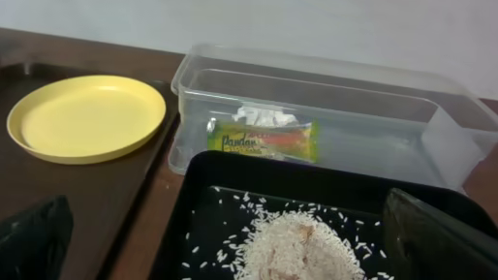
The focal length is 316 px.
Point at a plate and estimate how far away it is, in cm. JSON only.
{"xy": [87, 117], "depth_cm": 40.3}
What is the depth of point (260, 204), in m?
0.305
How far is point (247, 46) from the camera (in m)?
0.593
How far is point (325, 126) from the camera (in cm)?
38.8
